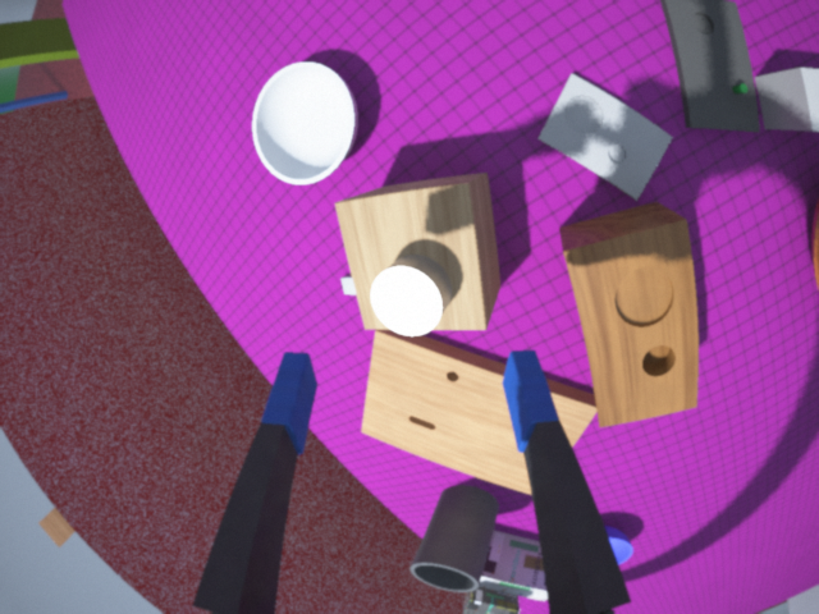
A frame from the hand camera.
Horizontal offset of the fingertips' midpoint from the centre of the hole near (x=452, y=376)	8.9 cm
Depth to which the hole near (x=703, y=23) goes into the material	0.4 cm
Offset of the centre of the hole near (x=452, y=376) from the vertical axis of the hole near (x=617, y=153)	18.6 cm
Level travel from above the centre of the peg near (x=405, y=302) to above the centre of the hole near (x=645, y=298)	11.7 cm
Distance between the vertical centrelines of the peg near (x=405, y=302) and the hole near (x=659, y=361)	13.9 cm
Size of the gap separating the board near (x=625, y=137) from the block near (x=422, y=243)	3.7 cm
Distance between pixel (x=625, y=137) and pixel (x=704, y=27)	9.5 cm
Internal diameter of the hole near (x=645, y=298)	3.2 cm
